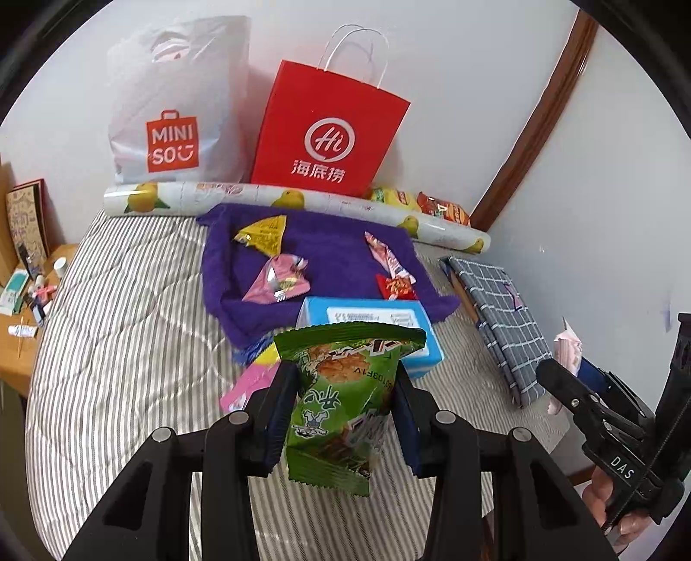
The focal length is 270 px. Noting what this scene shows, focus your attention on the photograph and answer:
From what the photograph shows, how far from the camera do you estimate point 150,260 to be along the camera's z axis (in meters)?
0.30

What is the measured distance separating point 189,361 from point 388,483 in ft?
0.81

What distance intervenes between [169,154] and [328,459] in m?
0.44

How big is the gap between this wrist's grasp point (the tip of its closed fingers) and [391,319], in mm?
180

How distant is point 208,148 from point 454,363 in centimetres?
50.3

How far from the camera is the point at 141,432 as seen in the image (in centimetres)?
17.3

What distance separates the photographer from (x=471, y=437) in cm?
6.2

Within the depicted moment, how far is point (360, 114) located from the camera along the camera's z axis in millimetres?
359

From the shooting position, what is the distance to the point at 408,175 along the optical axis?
2.033ft

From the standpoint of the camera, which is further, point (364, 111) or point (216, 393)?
point (364, 111)

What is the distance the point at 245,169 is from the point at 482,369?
55.6 centimetres

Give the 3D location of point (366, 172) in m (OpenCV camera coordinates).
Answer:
(0.048, -0.240, 0.459)

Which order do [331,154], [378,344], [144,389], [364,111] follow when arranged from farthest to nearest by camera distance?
[331,154] → [364,111] → [144,389] → [378,344]

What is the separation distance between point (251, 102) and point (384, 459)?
601 millimetres

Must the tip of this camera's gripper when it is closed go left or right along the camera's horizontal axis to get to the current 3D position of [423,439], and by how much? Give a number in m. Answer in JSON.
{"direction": "right", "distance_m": 0.024}

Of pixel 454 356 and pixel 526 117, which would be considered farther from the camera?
pixel 526 117

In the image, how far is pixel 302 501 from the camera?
19.2 cm

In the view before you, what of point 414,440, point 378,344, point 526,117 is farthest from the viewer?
point 526,117

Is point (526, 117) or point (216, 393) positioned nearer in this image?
point (216, 393)

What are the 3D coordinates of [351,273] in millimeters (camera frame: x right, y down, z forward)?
(16, -42, 420)

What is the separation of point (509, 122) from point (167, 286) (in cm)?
88.6

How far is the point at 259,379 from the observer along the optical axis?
0.697ft

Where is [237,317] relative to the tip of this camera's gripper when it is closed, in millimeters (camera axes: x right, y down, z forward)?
(-109, -16, 132)

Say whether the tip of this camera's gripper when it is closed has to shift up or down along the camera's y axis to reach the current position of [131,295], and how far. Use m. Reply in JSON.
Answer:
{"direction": "up", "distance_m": 0.040}

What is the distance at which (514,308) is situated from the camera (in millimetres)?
516

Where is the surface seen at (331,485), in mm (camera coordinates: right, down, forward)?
(-4, 80, 94)

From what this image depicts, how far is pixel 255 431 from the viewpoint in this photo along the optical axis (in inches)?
2.76
